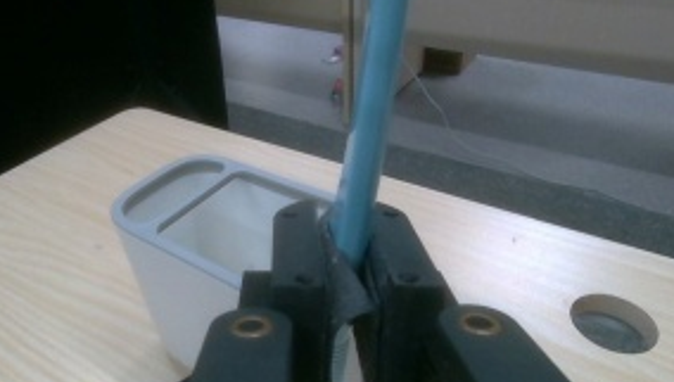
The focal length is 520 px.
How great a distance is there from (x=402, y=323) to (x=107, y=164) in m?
0.50

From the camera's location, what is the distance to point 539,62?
58.74 inches

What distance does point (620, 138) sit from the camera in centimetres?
182.9

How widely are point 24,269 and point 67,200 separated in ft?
0.30

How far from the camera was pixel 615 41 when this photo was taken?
1.37 meters

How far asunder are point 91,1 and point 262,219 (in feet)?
3.35

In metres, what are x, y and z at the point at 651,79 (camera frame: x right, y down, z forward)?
(0.787, -0.280, 1.381)

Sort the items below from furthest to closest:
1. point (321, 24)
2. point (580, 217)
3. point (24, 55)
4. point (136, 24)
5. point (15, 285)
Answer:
point (321, 24)
point (580, 217)
point (136, 24)
point (24, 55)
point (15, 285)

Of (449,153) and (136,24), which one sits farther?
(449,153)

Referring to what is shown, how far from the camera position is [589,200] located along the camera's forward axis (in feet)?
5.10

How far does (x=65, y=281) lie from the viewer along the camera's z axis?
371 mm

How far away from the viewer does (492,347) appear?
66 mm

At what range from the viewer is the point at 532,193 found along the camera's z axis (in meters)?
1.59

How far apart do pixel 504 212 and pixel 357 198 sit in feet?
1.22

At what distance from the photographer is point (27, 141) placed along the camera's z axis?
1.01 m

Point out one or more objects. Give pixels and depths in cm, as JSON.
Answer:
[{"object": "light blue toothbrush", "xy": [376, 103], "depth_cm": 8.1}]

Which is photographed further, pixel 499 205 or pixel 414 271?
pixel 499 205

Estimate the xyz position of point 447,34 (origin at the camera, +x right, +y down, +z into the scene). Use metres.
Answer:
(0.322, -0.462, 1.577)
